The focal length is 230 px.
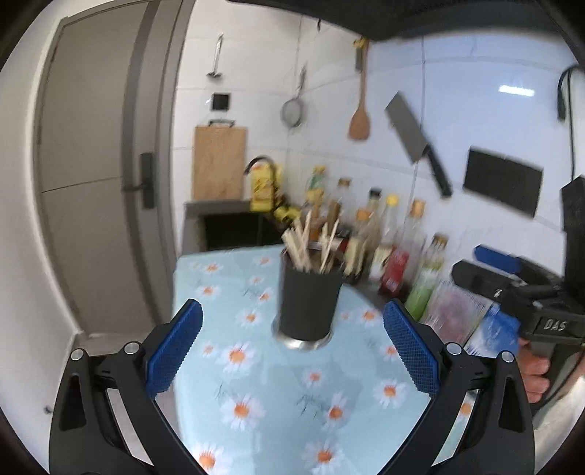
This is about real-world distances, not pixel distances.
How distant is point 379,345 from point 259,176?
911 millimetres

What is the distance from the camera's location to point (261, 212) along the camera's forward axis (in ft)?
3.605

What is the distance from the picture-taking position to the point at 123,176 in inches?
32.94

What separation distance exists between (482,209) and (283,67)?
1.101 metres

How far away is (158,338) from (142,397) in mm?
32

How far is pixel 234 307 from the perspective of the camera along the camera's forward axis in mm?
453

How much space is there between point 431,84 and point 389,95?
0.145m

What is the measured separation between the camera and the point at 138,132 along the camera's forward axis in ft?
2.597

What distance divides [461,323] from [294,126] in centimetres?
97.7

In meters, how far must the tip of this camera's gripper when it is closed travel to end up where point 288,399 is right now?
0.243

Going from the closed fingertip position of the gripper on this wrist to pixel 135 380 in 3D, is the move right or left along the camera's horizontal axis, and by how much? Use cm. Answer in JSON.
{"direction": "left", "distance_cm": 4.9}

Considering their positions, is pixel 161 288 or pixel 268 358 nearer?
pixel 268 358

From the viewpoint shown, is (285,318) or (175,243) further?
(175,243)

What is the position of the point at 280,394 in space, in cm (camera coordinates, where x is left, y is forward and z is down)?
(1.8, 27.5, 23.1)

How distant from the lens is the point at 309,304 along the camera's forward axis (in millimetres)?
330

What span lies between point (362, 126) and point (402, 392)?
0.669 metres

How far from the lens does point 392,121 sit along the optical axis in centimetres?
49.2

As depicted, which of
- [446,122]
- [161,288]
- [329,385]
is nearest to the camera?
[329,385]

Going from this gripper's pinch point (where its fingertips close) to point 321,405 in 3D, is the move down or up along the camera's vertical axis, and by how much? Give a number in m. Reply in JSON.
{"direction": "down", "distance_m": 0.210}

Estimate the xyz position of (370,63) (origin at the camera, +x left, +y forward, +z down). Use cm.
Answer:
(-23.9, 51.0, -53.5)

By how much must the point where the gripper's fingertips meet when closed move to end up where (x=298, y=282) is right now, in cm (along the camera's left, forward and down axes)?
(-0.9, 18.7, 2.9)

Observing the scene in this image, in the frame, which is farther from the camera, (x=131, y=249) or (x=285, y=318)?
(x=131, y=249)

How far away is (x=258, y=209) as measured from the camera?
43.44 inches

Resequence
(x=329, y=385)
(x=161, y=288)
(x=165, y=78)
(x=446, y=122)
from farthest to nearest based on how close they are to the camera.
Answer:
(x=161, y=288) > (x=165, y=78) > (x=446, y=122) > (x=329, y=385)

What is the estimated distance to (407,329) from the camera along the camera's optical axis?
8.3 centimetres

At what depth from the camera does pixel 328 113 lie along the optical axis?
0.756m

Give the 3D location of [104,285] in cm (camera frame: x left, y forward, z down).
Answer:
(111.2, 96.8, 28.5)
